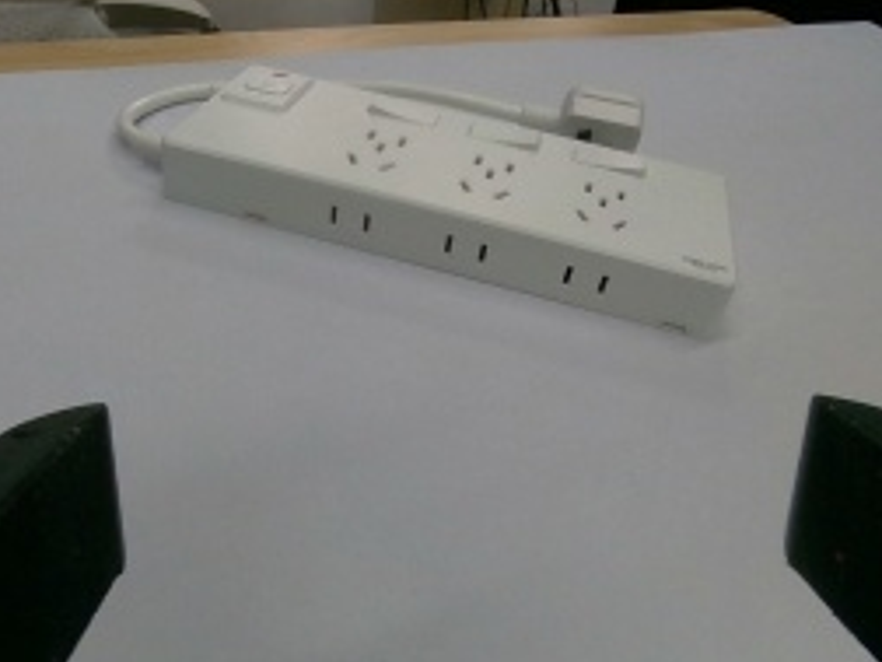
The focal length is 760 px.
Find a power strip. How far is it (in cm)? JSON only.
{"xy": [456, 197], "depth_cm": 27.5}
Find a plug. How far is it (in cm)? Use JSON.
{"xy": [603, 117], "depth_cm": 32.9}
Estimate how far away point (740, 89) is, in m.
0.463
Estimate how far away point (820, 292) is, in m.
0.304
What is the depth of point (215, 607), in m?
0.176
